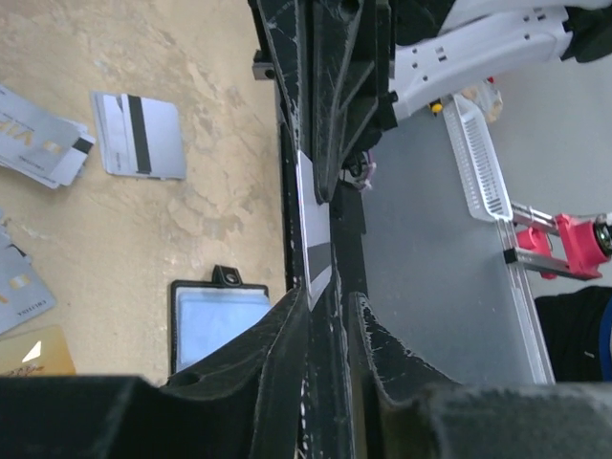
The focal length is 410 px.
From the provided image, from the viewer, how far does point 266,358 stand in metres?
0.085

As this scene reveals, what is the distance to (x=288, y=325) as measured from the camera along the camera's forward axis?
0.346 ft

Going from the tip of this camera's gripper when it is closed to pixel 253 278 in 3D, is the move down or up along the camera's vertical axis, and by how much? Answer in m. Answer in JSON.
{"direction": "down", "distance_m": 0.028}

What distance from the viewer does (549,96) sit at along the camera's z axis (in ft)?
8.120

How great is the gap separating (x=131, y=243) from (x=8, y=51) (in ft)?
0.648

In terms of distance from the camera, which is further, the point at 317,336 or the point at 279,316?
the point at 317,336

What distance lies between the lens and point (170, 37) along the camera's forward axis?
50.1cm

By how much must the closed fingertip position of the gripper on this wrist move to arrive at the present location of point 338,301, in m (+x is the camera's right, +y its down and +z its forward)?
(0.033, 0.062, 0.349)

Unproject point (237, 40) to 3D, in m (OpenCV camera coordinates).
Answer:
(-0.091, -0.255, 0.568)

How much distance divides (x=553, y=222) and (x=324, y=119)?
3.244 ft

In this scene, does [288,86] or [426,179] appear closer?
[288,86]

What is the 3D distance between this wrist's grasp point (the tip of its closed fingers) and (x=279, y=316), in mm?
38

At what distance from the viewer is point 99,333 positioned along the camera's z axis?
34.9 centimetres

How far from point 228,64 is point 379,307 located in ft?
1.213

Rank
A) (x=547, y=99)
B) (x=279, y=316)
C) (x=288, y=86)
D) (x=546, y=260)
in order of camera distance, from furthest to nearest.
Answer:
(x=547, y=99)
(x=546, y=260)
(x=288, y=86)
(x=279, y=316)

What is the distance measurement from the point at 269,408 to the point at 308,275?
104 mm

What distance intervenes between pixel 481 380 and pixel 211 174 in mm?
498

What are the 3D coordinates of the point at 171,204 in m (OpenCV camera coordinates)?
(-0.133, -0.025, 0.426)

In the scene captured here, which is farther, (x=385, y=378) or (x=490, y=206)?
(x=490, y=206)

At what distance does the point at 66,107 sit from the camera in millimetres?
400

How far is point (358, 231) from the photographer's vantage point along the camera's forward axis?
56.2cm

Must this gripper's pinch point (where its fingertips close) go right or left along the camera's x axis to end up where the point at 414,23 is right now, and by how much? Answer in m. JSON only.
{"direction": "right", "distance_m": 0.070}

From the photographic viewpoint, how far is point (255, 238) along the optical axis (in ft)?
1.542

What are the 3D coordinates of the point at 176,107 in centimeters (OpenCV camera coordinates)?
(-14.1, -13.4, 46.9)

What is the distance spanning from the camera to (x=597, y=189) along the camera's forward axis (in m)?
2.129

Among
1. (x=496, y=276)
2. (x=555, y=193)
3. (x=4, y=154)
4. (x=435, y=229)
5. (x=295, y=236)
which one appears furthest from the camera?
(x=555, y=193)

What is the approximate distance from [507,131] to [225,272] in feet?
9.118
